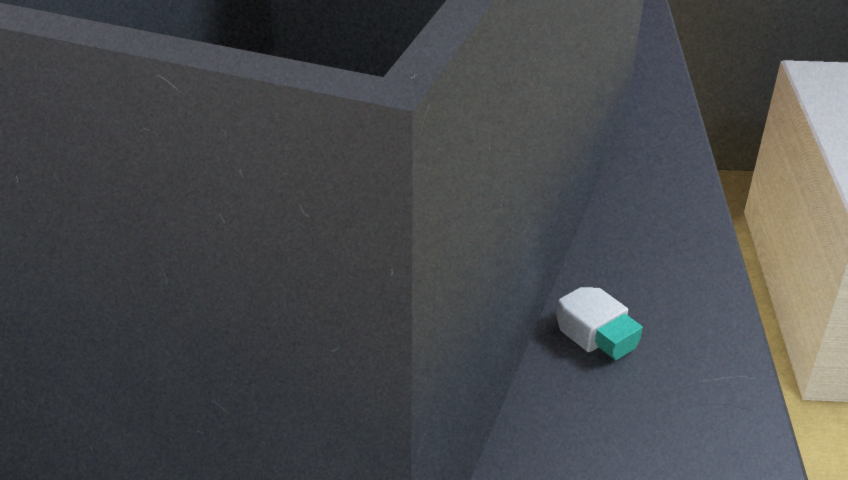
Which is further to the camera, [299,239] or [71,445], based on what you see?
[71,445]

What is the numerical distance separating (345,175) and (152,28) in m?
0.270

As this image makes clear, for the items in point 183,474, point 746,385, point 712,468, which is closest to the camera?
point 183,474

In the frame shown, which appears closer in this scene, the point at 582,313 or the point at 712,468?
the point at 712,468

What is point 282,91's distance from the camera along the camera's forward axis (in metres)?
0.209

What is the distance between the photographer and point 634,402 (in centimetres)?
37.4

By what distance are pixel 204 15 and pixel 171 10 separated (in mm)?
29

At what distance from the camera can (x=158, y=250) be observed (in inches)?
9.86

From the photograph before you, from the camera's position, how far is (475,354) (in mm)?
308

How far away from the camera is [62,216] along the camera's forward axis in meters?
0.256

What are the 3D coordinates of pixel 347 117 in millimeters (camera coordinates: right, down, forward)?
(-15, -24, 207)

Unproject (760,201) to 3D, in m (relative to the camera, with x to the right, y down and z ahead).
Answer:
(0.581, -0.066, 1.831)

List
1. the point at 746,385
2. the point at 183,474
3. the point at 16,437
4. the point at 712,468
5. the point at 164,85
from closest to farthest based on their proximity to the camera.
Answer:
the point at 164,85
the point at 183,474
the point at 16,437
the point at 712,468
the point at 746,385

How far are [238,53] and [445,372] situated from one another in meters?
0.103

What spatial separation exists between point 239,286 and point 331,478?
2.50 inches

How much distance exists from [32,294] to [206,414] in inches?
2.18

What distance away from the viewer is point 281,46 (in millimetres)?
566

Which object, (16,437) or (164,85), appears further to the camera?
(16,437)

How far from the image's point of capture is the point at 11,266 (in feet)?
0.901

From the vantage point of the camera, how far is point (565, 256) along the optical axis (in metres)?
0.437

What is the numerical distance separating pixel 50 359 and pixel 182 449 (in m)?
0.044

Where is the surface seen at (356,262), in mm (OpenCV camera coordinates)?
(-15, 5, 230)

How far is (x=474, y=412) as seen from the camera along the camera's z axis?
326 millimetres
